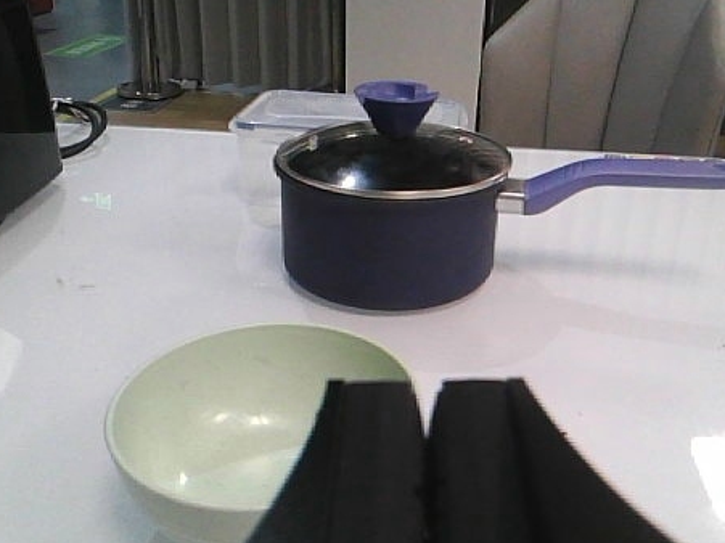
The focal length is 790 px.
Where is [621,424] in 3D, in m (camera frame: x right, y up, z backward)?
(0.143, -0.085, -0.436)

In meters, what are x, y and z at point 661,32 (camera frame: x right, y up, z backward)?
(0.563, 0.449, -1.446)

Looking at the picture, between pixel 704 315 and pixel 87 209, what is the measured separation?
1.645 ft

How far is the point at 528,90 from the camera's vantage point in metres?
1.566

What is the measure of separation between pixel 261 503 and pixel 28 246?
1.114ft

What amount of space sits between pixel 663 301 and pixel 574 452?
20.10 inches

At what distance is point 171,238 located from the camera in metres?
0.641

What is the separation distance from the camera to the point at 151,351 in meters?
0.497

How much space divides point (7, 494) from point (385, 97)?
1.072 ft

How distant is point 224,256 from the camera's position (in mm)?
616

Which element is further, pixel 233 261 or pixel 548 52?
pixel 548 52

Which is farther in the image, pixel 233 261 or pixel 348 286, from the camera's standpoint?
pixel 233 261

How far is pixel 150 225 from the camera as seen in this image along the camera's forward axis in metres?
0.662

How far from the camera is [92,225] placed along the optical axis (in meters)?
0.659

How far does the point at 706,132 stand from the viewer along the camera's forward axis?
133.3 centimetres

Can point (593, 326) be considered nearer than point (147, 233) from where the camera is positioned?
Yes

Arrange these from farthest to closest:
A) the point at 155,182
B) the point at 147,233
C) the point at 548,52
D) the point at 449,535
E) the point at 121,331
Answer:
the point at 548,52, the point at 155,182, the point at 147,233, the point at 121,331, the point at 449,535

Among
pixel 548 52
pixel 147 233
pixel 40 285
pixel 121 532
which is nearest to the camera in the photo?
pixel 121 532

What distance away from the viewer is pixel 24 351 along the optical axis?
1.624 feet

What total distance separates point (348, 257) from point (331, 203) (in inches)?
1.56

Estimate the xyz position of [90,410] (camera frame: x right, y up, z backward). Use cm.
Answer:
(-14.5, -7.4, -44.4)

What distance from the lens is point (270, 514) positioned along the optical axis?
0.280ft

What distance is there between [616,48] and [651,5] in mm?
107
